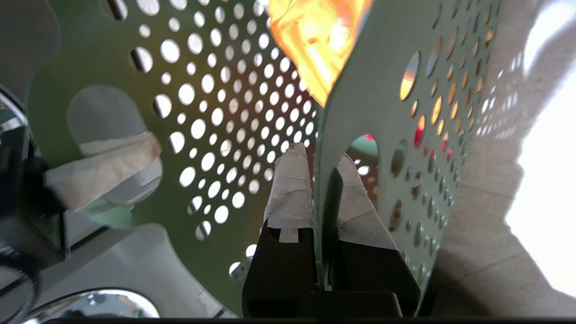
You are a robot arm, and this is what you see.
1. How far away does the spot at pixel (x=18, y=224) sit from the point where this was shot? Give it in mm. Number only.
171
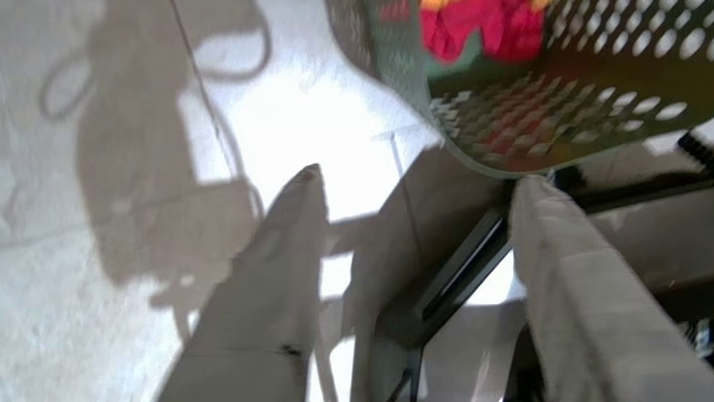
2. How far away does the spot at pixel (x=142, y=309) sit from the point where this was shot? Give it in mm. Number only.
701
